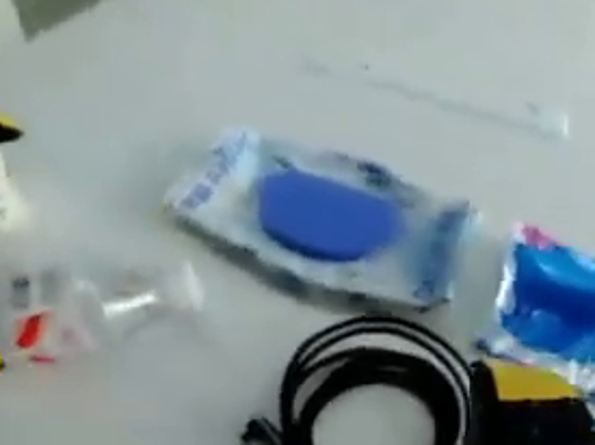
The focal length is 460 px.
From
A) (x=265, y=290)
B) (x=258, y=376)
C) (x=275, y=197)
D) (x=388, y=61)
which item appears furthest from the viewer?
(x=388, y=61)

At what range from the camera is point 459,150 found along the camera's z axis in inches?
15.58

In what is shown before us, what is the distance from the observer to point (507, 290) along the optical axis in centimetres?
26.1

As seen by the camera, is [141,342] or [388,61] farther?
[388,61]

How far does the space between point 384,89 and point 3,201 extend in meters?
0.380

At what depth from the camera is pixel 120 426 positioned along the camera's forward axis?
0.757 ft

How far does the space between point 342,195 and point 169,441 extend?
209mm

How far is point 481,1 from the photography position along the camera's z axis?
64.6cm

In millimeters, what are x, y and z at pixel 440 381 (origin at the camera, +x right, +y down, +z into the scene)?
(85, 91, 245)

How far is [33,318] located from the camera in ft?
0.724

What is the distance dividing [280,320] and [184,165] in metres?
0.173

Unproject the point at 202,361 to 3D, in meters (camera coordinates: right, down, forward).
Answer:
(-0.054, 0.085, 0.264)

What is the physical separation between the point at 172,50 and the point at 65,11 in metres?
3.074

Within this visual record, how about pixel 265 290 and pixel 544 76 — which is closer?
pixel 265 290

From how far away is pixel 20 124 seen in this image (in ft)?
1.433

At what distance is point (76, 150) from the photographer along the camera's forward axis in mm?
403

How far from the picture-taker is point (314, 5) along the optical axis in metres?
0.622

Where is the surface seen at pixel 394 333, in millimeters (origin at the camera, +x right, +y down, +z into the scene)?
(57, 63, 253)

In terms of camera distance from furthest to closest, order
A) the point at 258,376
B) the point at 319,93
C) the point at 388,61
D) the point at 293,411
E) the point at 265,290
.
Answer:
the point at 388,61
the point at 319,93
the point at 265,290
the point at 258,376
the point at 293,411

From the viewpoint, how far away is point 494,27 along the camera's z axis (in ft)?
1.886

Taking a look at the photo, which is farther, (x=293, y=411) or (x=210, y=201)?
(x=210, y=201)

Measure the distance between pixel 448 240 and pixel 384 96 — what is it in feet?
0.693

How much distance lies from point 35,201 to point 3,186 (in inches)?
1.72
